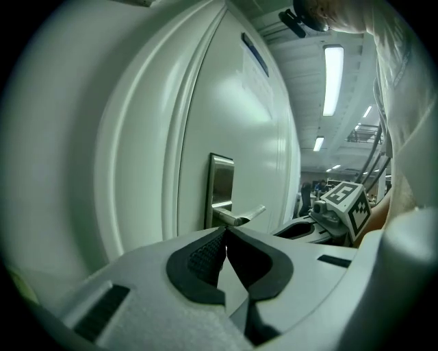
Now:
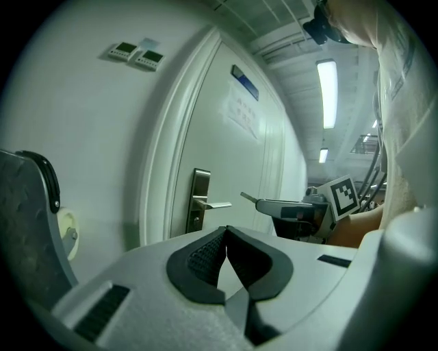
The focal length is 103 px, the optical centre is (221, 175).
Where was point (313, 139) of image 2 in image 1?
[308, 127]
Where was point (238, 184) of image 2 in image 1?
[260, 178]
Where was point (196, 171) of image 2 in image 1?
[212, 157]
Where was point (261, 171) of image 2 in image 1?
[277, 160]
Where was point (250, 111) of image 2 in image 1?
[264, 86]
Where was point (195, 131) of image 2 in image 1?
[208, 91]
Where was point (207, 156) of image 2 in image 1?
[227, 135]
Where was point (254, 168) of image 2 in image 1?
[272, 157]
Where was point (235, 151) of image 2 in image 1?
[257, 131]
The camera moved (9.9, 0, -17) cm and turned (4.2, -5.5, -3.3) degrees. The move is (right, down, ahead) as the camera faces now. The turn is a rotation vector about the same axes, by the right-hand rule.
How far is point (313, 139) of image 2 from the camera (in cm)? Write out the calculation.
Match in image 1: (308, 127)
Lens distortion: too large to triangulate
Depth by eye ≈ 191.5 cm
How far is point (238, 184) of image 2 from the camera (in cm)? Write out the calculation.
Match in image 1: (260, 178)
Lens distortion: small
Without the rotation = (260, 178) rotated by (-4.2, 5.5, 3.3) degrees = (272, 189)
Disparity in x = 272 - 238 = 34 px
Pixels from centre = 272 - 221 = 51 px
Depth = (focal length * move right - pixels from centre * move ahead) / disparity = (103 * 9.9 - 51 * (-17)) / 34 = (1019.7 - (-867)) / 34 = 1886.7 / 34 = 55.5 cm
